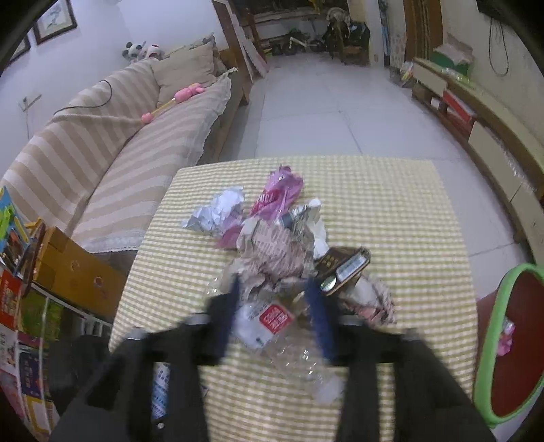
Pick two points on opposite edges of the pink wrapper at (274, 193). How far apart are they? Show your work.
Real size: about 4.3 cm
Edge pixels: (264, 188), (291, 203)
Apparent size = sqrt((291 - 264)^2 + (203 - 188)^2) = 31 px
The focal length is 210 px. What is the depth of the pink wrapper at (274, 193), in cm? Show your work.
Depth = focal length * real size / apparent size = 210 * 4.3 / 31 = 29.1 cm
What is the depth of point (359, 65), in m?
1.946
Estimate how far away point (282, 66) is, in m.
2.347
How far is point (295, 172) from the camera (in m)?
0.338
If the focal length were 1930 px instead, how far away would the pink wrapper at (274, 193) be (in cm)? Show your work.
Depth = focal length * real size / apparent size = 1930 * 4.3 / 31 = 267.7 cm
